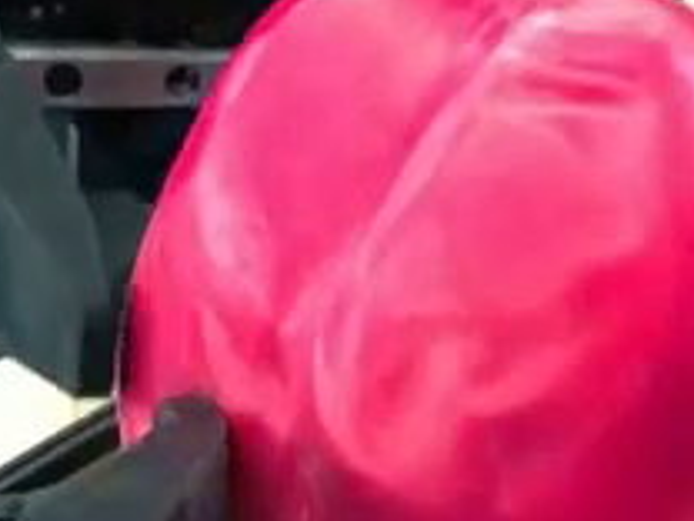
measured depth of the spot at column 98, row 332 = 0.122 meters
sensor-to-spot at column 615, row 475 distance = 0.083 meters
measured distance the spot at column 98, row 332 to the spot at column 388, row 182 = 0.047 meters
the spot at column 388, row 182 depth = 0.091 meters
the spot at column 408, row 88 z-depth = 0.094 meters
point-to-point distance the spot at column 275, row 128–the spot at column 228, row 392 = 0.025 meters
